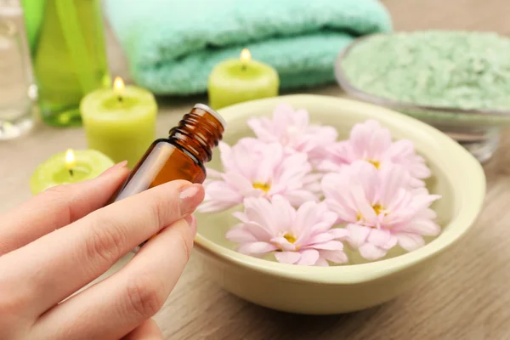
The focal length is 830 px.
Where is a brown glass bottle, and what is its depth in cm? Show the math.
Pixel: (177, 153)
Edge pixels: (109, 202), (221, 117)
Size in pixels = sqrt((221 - 109)**2 + (202 - 117)**2) = 141 px
Real size ~ 6.6 cm
Distance = focal length * real size / size in pixels = 830 * 6.6 / 141 = 38.9 cm
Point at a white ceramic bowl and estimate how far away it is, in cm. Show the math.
Pixel: (359, 274)
Edge pixels: (211, 276), (478, 164)
Size in pixels = sqrt((478 - 211)**2 + (276 - 164)**2) = 290 px
Real size ~ 14.0 cm
Distance = focal length * real size / size in pixels = 830 * 14.0 / 290 = 40.1 cm
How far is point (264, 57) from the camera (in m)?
0.65
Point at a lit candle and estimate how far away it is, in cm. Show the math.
Pixel: (120, 121)
Edge pixels: (106, 88), (136, 162)
Size in pixels = sqrt((136 - 106)**2 + (162 - 88)**2) = 80 px
Real size ~ 5.2 cm
Distance = focal length * real size / size in pixels = 830 * 5.2 / 80 = 54.0 cm
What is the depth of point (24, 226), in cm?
37.0
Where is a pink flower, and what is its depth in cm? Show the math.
Pixel: (258, 176)
Edge pixels: (204, 183), (319, 174)
Size in pixels = sqrt((319 - 204)**2 + (183 - 174)**2) = 115 px
Real size ~ 6.3 cm
Distance = focal length * real size / size in pixels = 830 * 6.3 / 115 = 45.5 cm
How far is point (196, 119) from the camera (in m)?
0.39
